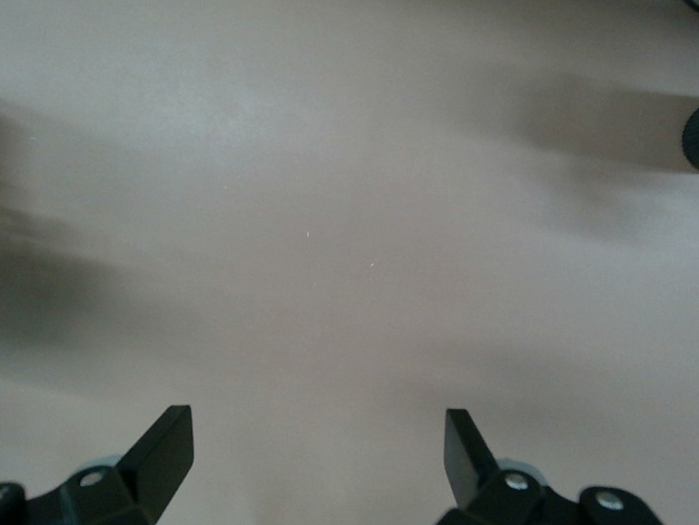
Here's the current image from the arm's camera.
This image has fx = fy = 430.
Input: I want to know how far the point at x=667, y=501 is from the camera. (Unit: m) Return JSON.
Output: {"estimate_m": 0.625}
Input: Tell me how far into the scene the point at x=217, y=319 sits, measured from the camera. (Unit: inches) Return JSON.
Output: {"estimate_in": 24.5}
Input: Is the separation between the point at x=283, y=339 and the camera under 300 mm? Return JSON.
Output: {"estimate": false}
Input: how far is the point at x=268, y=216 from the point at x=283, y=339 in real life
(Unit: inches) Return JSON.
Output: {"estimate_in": 6.9}
